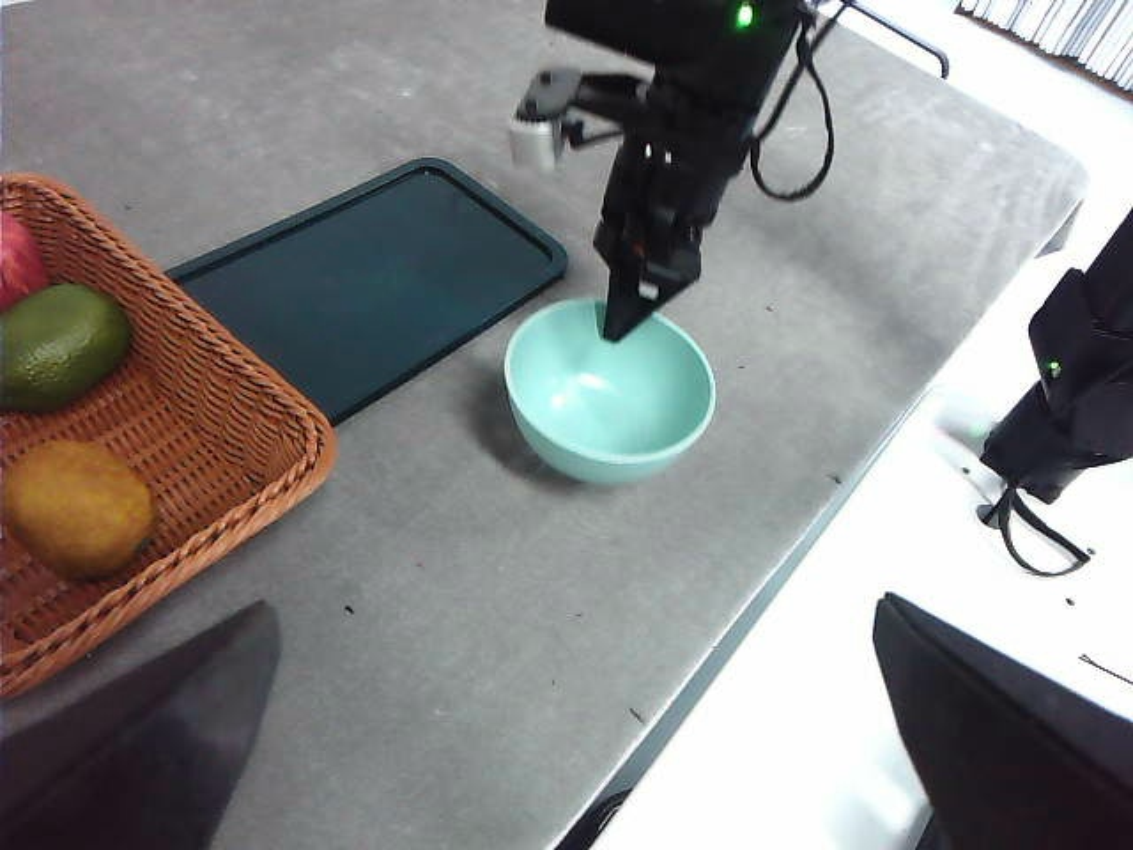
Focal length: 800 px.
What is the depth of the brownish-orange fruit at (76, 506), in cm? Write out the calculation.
Physical size ≈ 6.9 cm
Edge pixels: (21, 457), (135, 559)
Apparent size = √((135 - 21)² + (559 - 457)²) = 153 px
Distance from the camera = focal length × physical size / apparent size = 800 × 6.9 / 153 = 36.1 cm
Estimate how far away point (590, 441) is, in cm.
50.0
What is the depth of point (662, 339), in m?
0.51
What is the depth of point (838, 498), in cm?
52.8
